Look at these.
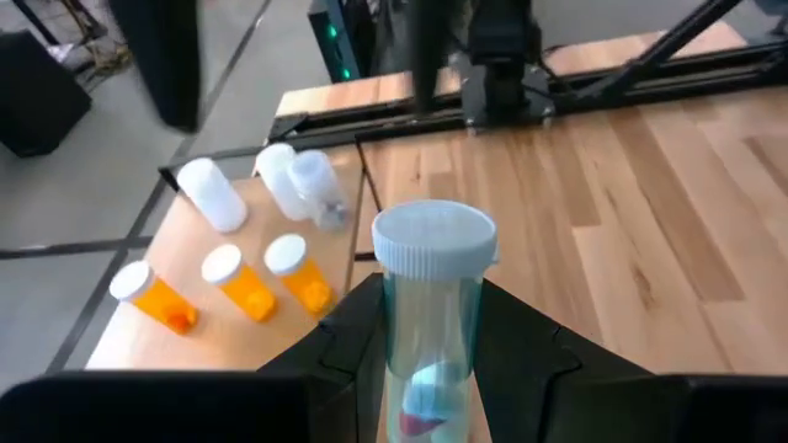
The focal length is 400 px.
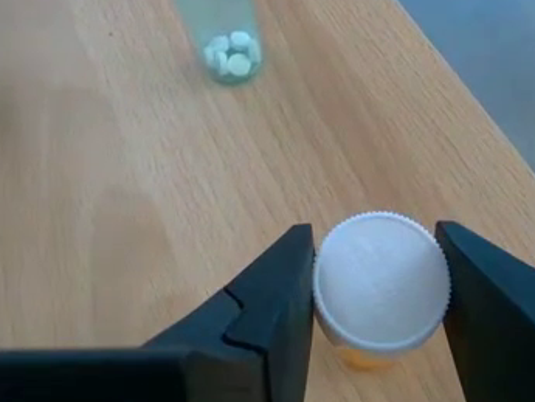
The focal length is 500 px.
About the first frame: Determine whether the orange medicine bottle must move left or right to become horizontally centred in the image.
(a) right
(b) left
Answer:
a
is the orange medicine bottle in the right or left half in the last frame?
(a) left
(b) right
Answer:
b
